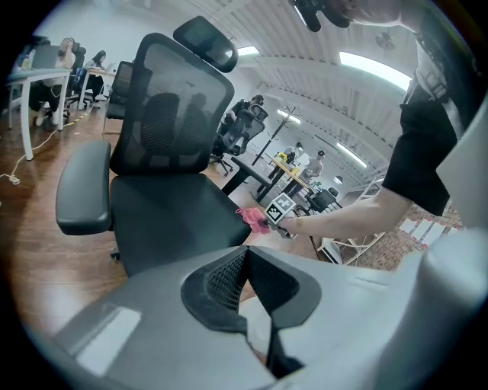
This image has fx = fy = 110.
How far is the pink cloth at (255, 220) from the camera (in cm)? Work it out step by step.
Physical span ≈ 15.3 cm
Edges: (245, 208), (266, 233)
Apparent span = √((266 − 245)² + (233 − 208)²) = 33 px
Depth = focal length × physical span / apparent span = 110 × 15.3 / 33 = 51.0 cm
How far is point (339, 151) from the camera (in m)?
3.62
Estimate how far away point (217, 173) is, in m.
1.85
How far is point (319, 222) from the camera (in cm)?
31.2
